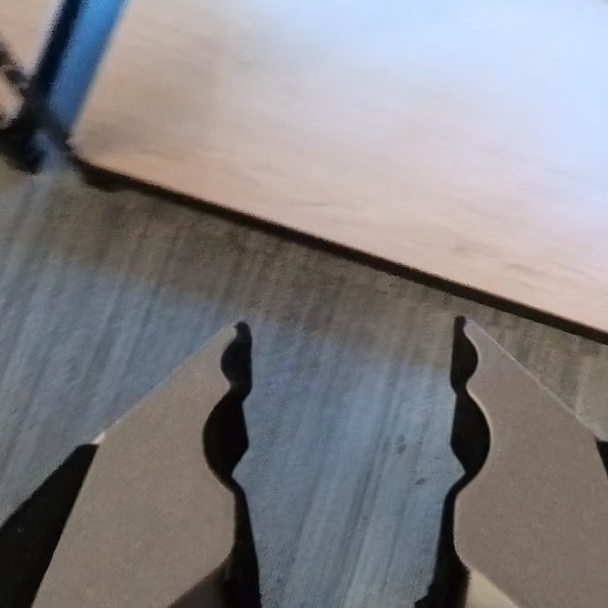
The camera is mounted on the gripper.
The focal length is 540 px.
Q1. Based on this photo, what's the distance between the point at [567, 539] and the point at [557, 175]? In millimetres, please.
A1. 922mm

Q2. Based on this photo, what's the distance between the point at [434, 55] and the point at [140, 435]? In millimetres, please.
A2. 962mm

Q3. Based on this photo, what's the distance between the point at [191, 368] and the point at [500, 273]? In millimetres, please.
A3. 793mm

Q4. Compare the depth of the point at [40, 599] and the point at [140, 435]. Which is farther?
A4. The point at [140, 435]

Q5. the depth at the point at [557, 175]? In millimetres, please.
A5. 873mm

Q6. For the point at [567, 539] and the point at [191, 368], whose distance to the camera is larger?
A6. The point at [191, 368]

Q7. the camera and the point at [500, 273] more than 1000mm apart?
A7. No

